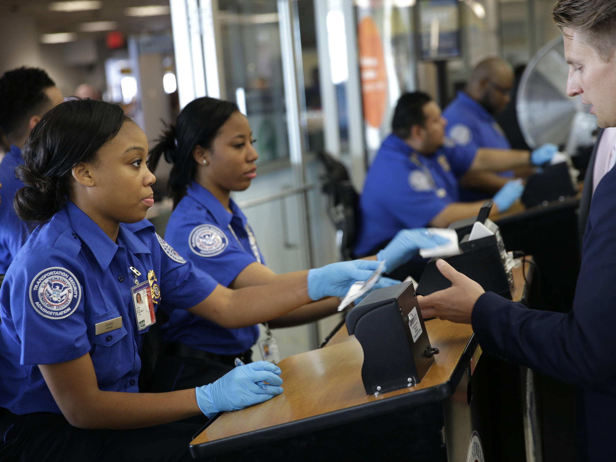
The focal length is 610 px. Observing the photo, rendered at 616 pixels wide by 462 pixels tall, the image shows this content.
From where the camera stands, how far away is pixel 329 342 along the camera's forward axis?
1.78m

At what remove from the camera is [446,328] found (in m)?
1.49

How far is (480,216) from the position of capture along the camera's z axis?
180cm

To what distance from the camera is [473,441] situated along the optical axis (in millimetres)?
1405

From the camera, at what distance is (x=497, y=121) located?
5.58 meters

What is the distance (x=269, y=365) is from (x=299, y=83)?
2.79 metres

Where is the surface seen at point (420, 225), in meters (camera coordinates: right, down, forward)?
(0.60, -0.03, 3.24)

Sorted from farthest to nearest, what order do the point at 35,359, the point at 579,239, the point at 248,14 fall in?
the point at 248,14
the point at 579,239
the point at 35,359

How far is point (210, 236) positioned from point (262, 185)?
1558 millimetres

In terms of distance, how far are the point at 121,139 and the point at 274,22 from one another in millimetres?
2483

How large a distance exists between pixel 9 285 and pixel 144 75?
118 inches

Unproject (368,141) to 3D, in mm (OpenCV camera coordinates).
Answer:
(488, -720, 4852)

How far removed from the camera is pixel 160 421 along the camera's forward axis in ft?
4.60

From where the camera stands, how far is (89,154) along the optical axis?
1420mm

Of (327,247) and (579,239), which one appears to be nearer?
(579,239)

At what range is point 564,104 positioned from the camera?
12.8ft

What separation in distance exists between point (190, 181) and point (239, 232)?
26 cm

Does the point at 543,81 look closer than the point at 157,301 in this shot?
No

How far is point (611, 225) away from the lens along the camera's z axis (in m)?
1.06

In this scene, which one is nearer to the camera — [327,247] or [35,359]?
[35,359]

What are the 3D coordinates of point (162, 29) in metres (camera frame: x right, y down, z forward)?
(-0.85, -1.18, 3.57)

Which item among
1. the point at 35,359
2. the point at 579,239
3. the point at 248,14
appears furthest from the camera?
the point at 248,14

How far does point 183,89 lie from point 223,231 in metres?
1.16
